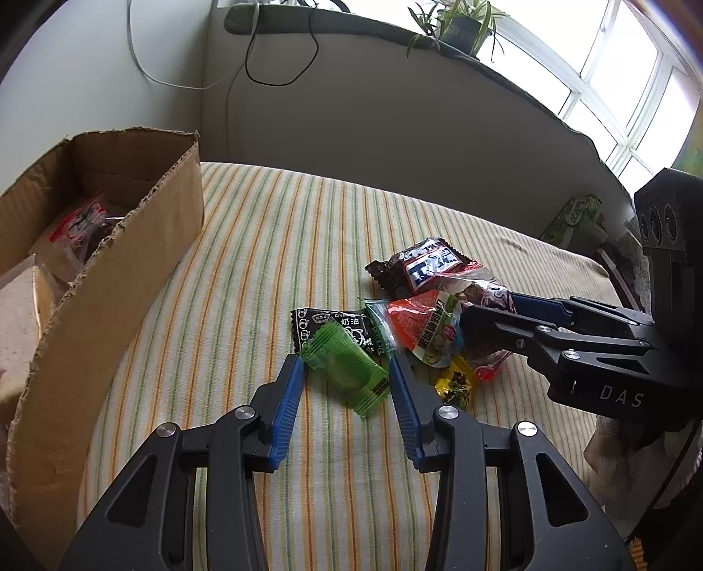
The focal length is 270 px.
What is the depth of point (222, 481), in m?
0.05
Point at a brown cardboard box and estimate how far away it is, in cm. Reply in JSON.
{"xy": [147, 171], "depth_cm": 13.1}
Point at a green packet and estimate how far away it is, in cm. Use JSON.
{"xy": [330, 352], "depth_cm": 11.8}
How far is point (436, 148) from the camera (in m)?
0.54
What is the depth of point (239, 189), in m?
0.19
